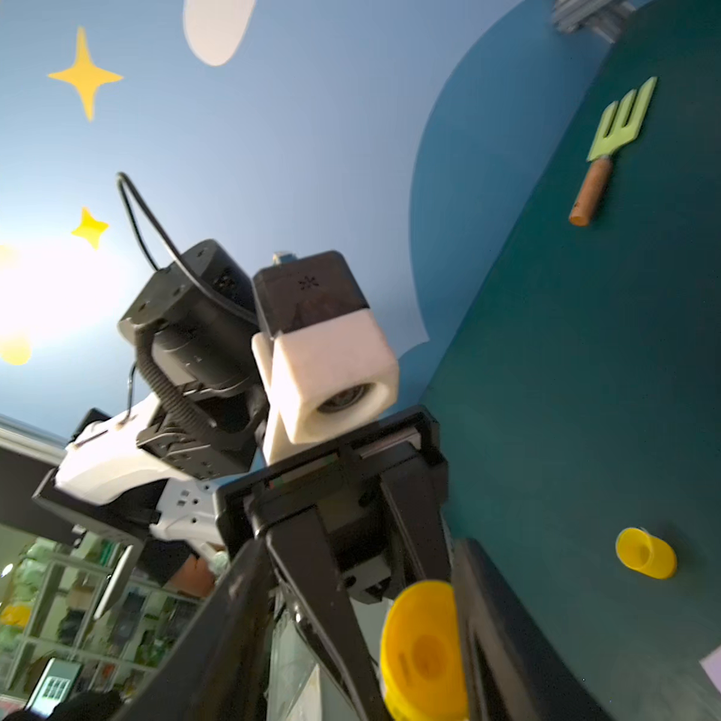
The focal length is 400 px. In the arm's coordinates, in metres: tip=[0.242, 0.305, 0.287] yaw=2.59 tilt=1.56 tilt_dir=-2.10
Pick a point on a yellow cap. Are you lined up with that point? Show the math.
Yellow cap: at (423, 677)
Where the gripper would land if lowered vertically: (371, 570)
Offset right in the image ≈ -0.013 m, ignoring height (the point only appears right of the landing spot because of the viewpoint)
Offset up in the image ≈ -0.010 m
Image right, in the arm's axes = (cos(yaw), sin(yaw)) = (cos(2.59), sin(2.59)) = (-0.852, 0.524)
Image up, in the arm's axes = (-sin(yaw), cos(yaw)) = (-0.524, -0.852)
Move = offset right × image right + offset up × image up = -0.013 × (-0.852, 0.524) + (-0.010) × (-0.524, -0.852) = (0.016, 0.002) m
Goal = tip + move = (0.242, 0.305) + (0.016, 0.002) = (0.258, 0.307) m
Distance to move = √(0.016² + 0.002²) = 0.016 m
Lined up (within 0.02 m)? 0.016 < 0.02, so yes
